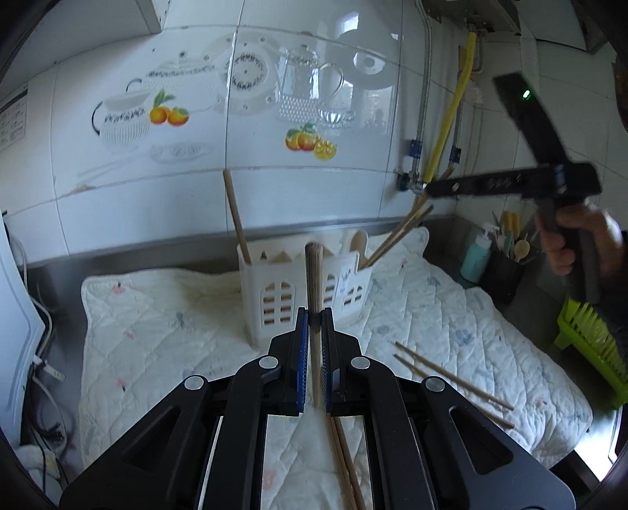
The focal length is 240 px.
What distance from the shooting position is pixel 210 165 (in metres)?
0.34

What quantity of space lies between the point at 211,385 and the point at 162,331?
332mm

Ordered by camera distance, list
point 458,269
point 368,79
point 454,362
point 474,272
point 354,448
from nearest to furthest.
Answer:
1. point 354,448
2. point 454,362
3. point 368,79
4. point 474,272
5. point 458,269

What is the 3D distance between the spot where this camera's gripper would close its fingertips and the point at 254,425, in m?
0.08

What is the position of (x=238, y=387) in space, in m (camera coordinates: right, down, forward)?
(-0.024, 0.041, 0.063)

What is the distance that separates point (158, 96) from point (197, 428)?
1.310ft

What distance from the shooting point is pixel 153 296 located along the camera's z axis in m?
0.34

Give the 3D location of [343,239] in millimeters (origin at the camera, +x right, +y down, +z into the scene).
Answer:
(42, -23, 377)

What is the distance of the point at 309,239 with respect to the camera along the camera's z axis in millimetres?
349

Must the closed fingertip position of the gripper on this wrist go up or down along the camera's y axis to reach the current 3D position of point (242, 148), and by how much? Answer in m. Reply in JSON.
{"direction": "up", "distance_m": 0.204}

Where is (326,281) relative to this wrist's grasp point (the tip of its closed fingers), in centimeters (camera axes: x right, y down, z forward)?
(1.3, 0.1, 18.2)

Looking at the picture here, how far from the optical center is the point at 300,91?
0.34 m

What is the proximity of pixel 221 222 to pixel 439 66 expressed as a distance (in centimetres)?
62.3

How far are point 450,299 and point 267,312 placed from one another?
0.39 metres

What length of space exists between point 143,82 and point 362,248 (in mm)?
443

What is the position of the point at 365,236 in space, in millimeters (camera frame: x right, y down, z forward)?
(77, -28, 376)

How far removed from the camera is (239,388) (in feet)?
0.20

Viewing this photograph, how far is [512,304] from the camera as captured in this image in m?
0.48

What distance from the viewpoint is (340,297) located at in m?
0.34

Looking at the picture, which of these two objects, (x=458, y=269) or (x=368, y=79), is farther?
(x=458, y=269)

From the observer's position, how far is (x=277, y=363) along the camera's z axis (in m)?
0.08

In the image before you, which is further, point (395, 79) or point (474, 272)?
point (474, 272)

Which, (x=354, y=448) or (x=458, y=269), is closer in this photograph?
(x=354, y=448)

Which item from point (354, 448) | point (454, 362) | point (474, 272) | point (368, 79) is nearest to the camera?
point (354, 448)

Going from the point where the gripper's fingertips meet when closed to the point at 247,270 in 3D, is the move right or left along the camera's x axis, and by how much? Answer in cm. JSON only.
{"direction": "left", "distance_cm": 7.6}

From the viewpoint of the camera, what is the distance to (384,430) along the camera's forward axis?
4.8cm

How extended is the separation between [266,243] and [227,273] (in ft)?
0.37
